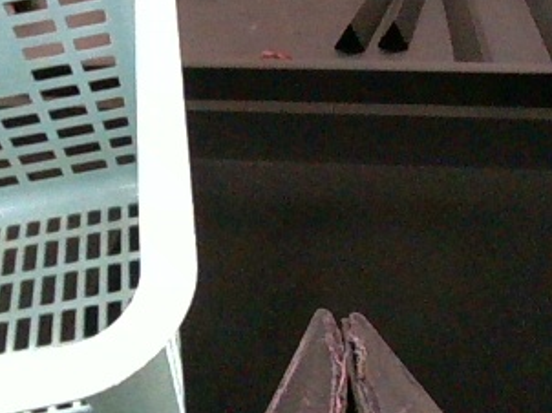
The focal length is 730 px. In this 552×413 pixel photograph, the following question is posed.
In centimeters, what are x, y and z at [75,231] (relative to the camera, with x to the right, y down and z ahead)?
(-13.2, 1.6, 48.3)

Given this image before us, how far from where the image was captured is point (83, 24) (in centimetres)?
41.6

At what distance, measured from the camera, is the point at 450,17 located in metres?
1.190

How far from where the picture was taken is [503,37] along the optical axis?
1124 mm

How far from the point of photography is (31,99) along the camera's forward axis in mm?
449

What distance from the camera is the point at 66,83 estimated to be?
43.9cm

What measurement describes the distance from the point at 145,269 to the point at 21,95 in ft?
0.894

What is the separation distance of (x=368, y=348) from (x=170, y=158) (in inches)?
6.54

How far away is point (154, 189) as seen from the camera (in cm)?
23.6

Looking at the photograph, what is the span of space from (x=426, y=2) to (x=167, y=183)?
1135mm

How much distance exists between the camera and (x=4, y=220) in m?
0.496

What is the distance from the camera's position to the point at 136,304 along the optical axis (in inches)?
8.25

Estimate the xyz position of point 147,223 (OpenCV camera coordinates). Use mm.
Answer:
(-40, 5, 227)

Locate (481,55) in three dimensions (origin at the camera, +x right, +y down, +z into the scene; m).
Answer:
(0.293, -0.215, 1.027)

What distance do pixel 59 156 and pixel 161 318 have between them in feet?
0.980

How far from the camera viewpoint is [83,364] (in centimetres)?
20.0
